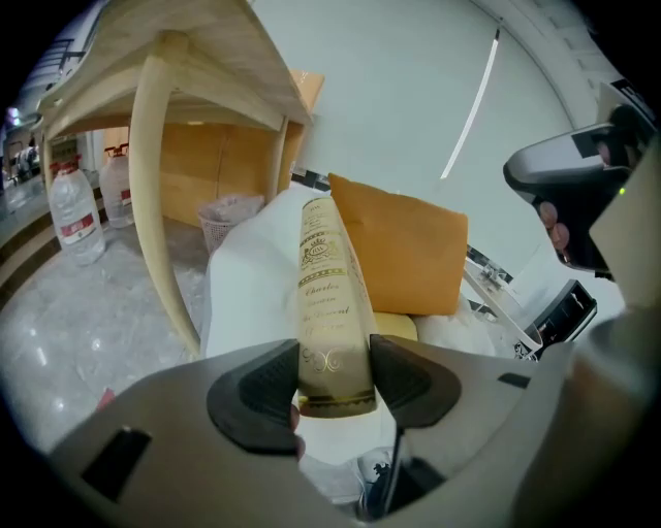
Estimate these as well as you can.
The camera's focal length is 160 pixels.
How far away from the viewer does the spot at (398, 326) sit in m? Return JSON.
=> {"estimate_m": 0.448}
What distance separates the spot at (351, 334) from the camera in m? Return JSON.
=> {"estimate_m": 0.070}
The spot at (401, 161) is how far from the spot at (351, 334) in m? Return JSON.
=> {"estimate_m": 1.108}
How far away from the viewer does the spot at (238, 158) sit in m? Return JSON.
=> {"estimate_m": 0.641}
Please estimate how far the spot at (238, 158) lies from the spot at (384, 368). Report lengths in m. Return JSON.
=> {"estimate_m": 0.970}
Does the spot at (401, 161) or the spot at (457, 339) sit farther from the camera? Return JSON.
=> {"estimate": "spot at (401, 161)"}
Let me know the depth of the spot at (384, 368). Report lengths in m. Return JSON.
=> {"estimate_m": 0.060}
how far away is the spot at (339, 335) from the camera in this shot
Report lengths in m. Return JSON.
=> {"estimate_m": 0.070}
